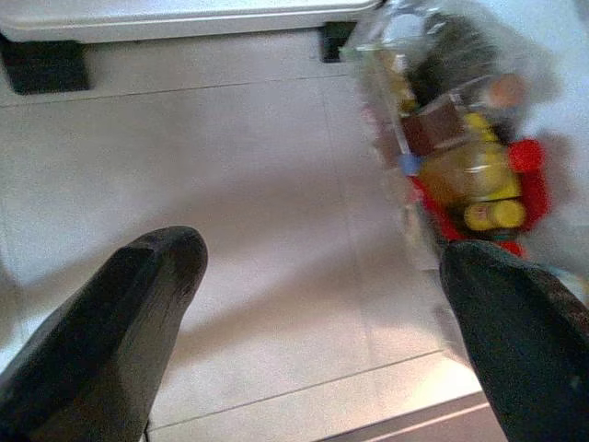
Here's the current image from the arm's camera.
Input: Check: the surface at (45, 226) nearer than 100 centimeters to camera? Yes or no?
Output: Yes
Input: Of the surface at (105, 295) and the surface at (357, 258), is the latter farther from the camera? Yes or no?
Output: Yes
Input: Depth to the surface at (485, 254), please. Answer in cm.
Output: Around 8.3 centimeters
